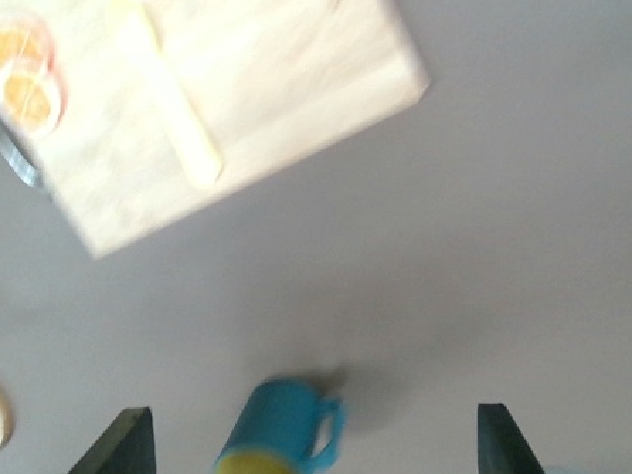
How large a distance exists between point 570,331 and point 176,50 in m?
0.402

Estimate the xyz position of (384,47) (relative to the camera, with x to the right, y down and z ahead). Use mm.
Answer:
(51, -140, 396)

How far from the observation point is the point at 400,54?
0.397 m

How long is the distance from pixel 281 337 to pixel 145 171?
7.64 inches

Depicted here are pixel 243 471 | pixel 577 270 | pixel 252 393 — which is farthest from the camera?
pixel 252 393

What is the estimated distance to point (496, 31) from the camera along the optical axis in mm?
389

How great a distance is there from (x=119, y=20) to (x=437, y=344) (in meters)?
0.379

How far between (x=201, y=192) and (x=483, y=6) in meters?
0.269

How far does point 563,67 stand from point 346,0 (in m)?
0.167

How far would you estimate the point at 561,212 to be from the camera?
0.430 metres

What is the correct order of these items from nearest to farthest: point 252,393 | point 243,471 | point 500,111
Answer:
point 500,111
point 243,471
point 252,393

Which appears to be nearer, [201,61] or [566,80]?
[566,80]

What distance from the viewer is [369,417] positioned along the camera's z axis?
1.773ft

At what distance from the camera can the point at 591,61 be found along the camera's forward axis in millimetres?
383

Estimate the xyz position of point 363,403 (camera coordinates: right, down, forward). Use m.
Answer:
(0.047, 0.161, 0.536)

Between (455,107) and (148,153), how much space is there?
0.255 m

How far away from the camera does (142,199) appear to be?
19.15 inches

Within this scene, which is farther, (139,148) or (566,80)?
(139,148)

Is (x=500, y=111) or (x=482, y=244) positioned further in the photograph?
(x=482, y=244)

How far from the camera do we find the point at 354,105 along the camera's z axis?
416 millimetres

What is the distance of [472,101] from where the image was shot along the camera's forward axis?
41.1cm

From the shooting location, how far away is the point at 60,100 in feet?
1.511

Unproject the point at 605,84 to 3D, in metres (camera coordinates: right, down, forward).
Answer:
(0.215, -0.113, 0.387)
